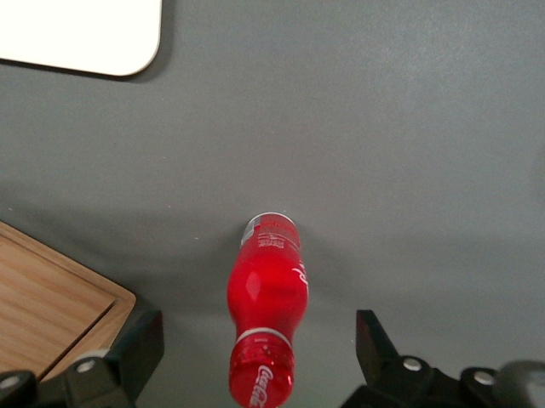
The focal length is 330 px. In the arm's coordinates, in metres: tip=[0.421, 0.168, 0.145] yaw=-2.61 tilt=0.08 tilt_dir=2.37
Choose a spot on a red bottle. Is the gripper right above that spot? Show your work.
Red bottle: pixel (267, 289)
Spot straight below the gripper: (256, 316)
Error right in the image ≈ 0.005 m
Error up in the image ≈ 0.001 m
Image right, in the arm's axes = (cos(yaw), sin(yaw)) = (cos(-2.61), sin(-2.61)) = (-0.862, -0.507)
Image up, in the arm's axes = (-sin(yaw), cos(yaw)) = (0.507, -0.862)
Move = error right · image right + error up · image up = 0.005 · (-0.862, -0.507) + 0.001 · (0.507, -0.862) = (-0.004, -0.003) m
Goal = tip + move = (0.421, 0.168) + (-0.004, -0.003) = (0.417, 0.165) m
Distance to move = √((-0.004)² + (-0.003)²) = 0.005 m
Lined up (within 0.02 m)? 0.005 < 0.02, so yes
